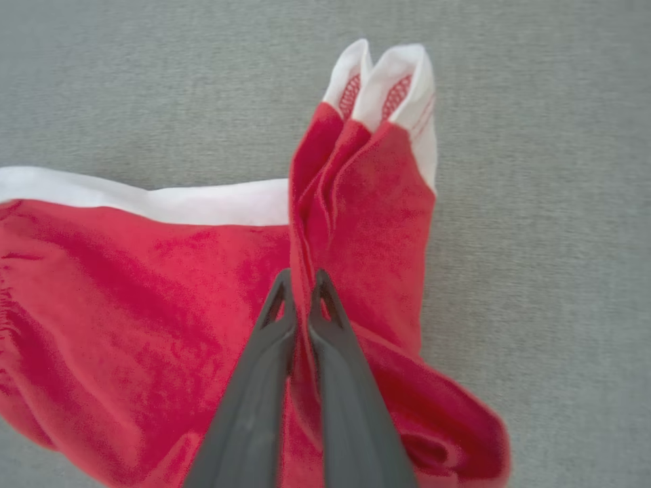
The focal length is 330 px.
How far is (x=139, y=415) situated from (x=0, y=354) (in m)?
0.077

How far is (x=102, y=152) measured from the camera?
0.185 metres

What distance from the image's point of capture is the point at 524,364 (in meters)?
0.150

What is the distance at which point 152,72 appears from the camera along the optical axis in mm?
189

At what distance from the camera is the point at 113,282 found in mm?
150

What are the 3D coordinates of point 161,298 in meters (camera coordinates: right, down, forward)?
(-0.077, 0.026, 0.152)

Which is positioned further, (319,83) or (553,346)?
(319,83)

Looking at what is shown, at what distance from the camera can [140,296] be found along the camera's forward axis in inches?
5.95

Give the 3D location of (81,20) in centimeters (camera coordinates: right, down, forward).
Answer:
(-16.3, -15.0, 20.6)

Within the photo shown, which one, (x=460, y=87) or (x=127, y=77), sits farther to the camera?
(x=127, y=77)

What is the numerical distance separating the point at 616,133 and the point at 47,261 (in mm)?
274

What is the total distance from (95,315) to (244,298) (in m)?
0.071

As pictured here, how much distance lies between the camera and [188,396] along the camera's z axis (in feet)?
0.485

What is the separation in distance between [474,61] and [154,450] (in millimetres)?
241

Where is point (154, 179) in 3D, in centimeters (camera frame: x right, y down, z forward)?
(-9.5, -3.5, 17.9)

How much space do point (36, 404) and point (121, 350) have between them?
46 mm

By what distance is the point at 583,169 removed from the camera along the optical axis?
155 mm

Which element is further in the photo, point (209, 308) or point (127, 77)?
point (127, 77)

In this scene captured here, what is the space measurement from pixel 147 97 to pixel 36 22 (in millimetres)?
124

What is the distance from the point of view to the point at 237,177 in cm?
17.3

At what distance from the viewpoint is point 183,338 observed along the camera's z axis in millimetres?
151
